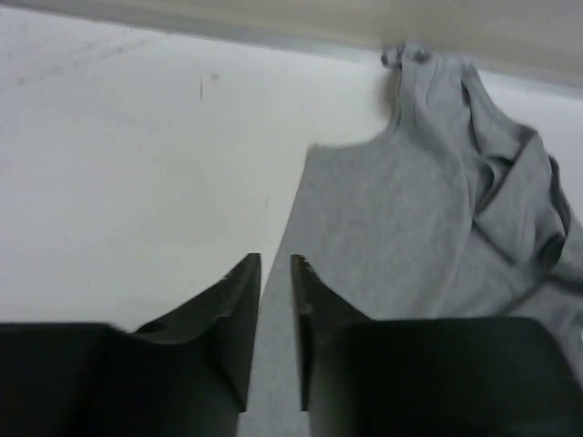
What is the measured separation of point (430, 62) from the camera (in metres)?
0.388

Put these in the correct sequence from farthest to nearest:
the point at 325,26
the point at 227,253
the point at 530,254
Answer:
the point at 325,26, the point at 530,254, the point at 227,253

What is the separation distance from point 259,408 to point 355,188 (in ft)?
0.697

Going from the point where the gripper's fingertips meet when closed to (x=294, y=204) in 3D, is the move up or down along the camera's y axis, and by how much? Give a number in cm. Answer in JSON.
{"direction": "up", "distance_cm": 3.4}

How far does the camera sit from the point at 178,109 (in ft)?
1.138

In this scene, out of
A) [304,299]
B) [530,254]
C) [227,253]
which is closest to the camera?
[304,299]

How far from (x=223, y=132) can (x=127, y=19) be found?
0.544ft

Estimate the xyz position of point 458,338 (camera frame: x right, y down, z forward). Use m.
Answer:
(0.016, 0.011, 0.033)

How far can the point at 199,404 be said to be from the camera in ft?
0.216

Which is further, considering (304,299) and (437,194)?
(437,194)

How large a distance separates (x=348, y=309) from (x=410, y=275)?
0.854 ft

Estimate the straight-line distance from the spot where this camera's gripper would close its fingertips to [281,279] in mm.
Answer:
168

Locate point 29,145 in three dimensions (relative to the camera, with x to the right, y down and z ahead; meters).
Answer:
(-0.236, -0.073, 0.325)

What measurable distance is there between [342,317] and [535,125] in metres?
0.414

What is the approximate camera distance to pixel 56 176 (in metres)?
0.320

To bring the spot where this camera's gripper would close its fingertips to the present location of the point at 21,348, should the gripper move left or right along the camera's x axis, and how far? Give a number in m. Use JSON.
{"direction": "left", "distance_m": 0.020}

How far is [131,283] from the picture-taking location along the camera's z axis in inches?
11.90

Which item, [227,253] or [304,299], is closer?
[304,299]

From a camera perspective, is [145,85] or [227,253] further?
[145,85]

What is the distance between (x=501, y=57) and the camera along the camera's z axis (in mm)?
395

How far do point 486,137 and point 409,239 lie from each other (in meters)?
0.147

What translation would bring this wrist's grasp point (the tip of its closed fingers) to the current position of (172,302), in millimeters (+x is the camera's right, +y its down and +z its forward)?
(-91, 51, 152)

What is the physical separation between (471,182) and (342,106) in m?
0.151

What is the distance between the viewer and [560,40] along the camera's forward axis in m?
0.373

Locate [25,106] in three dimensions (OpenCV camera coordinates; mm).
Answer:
(-246, -111, 334)

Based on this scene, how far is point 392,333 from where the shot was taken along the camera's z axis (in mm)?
33

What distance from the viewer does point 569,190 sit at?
1.192 ft
